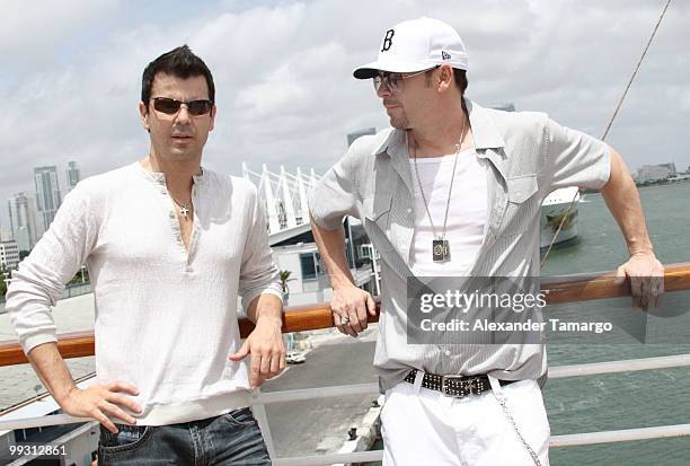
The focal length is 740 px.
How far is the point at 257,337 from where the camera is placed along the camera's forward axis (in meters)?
1.84

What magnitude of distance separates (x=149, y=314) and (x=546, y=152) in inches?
40.3

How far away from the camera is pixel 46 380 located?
1749 millimetres

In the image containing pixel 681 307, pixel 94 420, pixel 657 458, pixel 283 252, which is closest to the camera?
pixel 94 420

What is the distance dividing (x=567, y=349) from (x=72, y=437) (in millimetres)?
18932

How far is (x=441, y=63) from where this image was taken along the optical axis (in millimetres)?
1741

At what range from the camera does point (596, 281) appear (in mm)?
2045

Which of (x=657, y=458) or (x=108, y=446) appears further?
(x=657, y=458)

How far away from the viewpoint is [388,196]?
1.84 metres

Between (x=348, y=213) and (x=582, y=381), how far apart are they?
2439cm

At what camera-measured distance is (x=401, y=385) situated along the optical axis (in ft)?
5.96

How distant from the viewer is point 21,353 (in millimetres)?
2129

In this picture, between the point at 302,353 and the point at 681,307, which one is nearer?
the point at 681,307

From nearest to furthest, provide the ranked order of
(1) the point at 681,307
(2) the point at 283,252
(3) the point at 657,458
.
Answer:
(1) the point at 681,307 → (3) the point at 657,458 → (2) the point at 283,252

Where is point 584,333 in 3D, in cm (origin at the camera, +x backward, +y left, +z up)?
(-226, -73, -31)

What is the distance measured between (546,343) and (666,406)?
2043 cm

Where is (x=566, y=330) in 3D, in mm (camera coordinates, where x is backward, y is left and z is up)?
(-2078, -622, -272)

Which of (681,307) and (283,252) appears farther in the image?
(283,252)

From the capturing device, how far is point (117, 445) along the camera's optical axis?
5.71 feet

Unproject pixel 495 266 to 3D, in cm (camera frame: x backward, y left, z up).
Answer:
(-175, -35, -8)

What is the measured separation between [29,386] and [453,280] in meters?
13.8

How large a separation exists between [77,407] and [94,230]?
411 mm

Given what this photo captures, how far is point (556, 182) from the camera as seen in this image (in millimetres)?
1835
